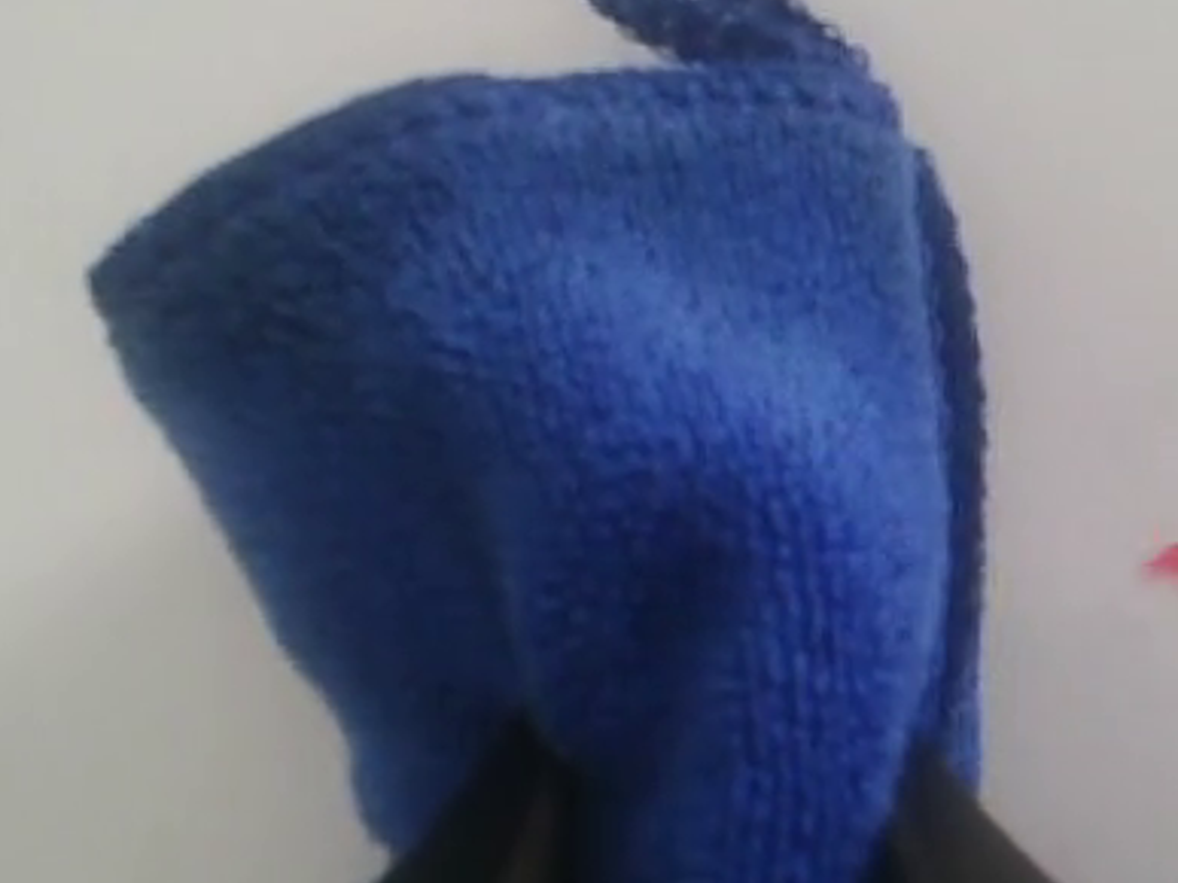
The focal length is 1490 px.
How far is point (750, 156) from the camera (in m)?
0.105
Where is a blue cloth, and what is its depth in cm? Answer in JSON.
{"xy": [564, 391], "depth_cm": 9.9}
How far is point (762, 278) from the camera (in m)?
0.104
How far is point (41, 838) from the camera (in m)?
0.164
